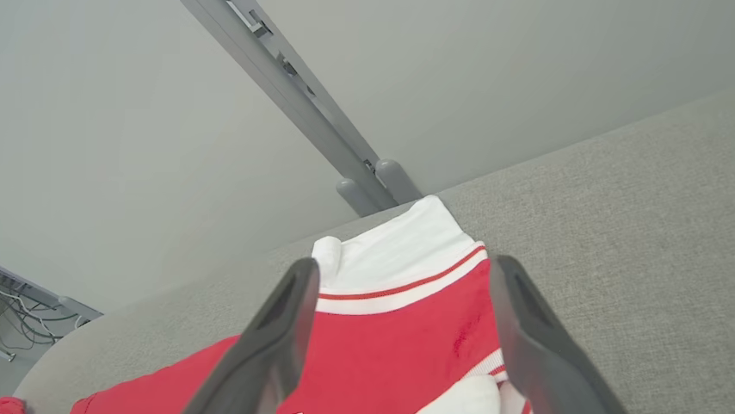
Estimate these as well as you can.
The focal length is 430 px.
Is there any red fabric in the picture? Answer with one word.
Yes
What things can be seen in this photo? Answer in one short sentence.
A red and white cloth item, a grey fabric-like surface, two gripper fingers, a grey panel with a metal post, and some cables.
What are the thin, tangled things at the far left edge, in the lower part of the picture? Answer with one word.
Cables
distance from camera to point <707, 332>? Roughly is fine.
16 centimeters
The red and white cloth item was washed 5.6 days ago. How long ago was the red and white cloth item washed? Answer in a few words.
5.6 days ago
Work out how far the point near <400, 260> is from the camera's viewpoint. Roughly is fine.
29 centimeters
